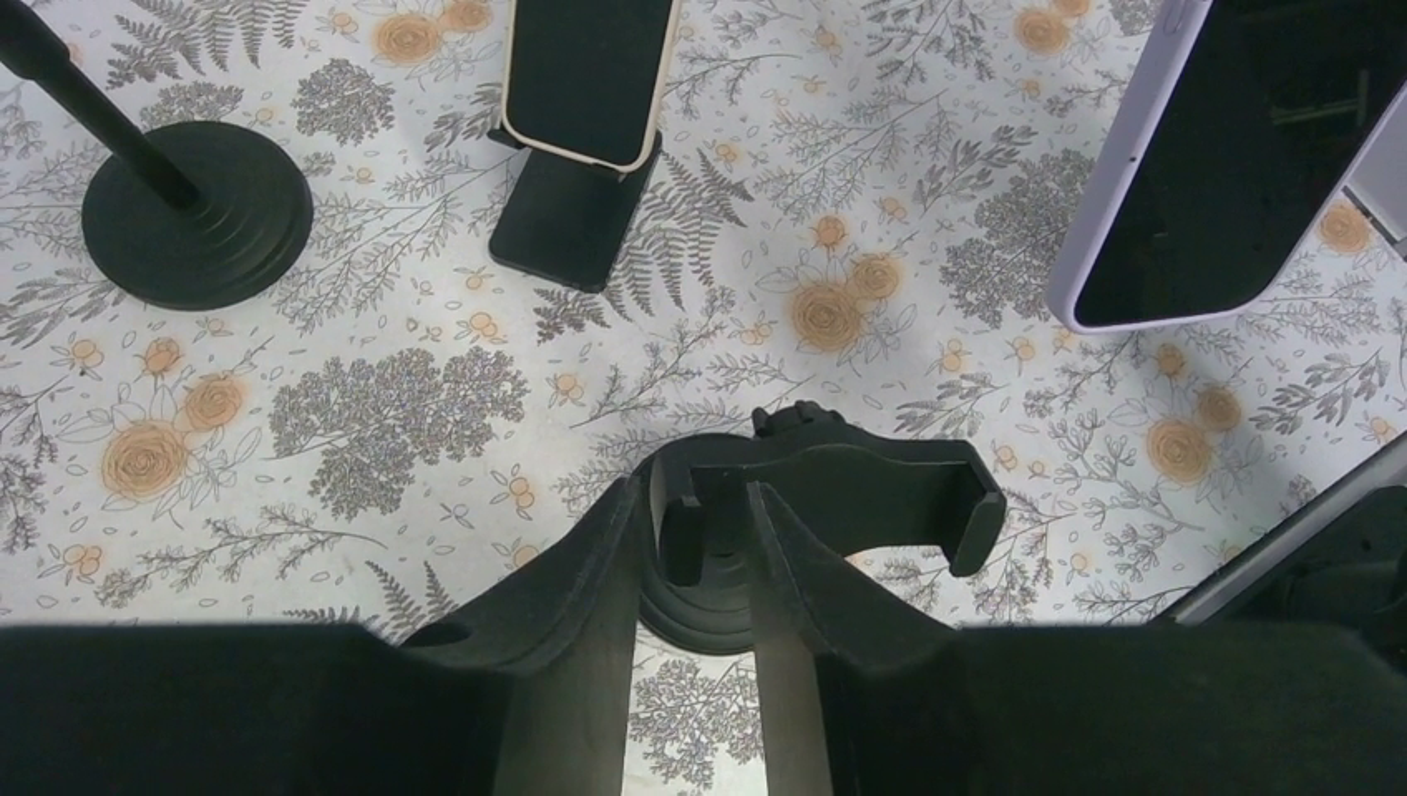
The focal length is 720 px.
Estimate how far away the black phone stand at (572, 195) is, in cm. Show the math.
Physical size ≈ 6.9 cm
Edges: (520, 174), (629, 219)
Size in the image = √((629 - 520)² + (219 - 174)²) = 118 px
Distance from the camera = focal length · physical size / size in the image = 720 · 6.9 / 118 = 42.1 cm
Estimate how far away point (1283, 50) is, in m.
0.161
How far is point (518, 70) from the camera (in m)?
0.334
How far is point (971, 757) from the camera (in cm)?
3.4
